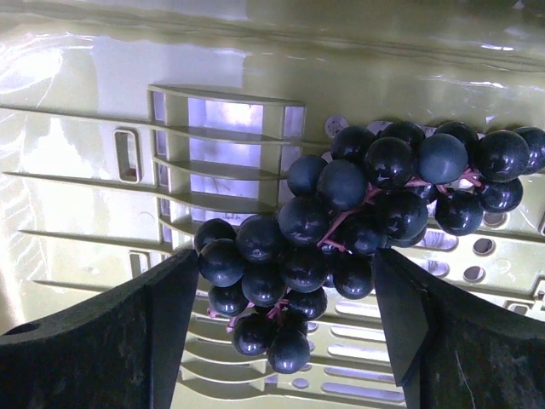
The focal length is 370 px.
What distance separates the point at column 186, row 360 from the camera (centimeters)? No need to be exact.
23cm

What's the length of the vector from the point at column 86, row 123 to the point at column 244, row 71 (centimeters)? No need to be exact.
8cm

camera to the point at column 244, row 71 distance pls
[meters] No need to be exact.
0.15m

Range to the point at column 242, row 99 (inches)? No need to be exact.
6in

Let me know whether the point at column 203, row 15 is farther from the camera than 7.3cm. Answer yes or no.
yes

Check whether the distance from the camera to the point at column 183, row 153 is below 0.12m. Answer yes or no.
no

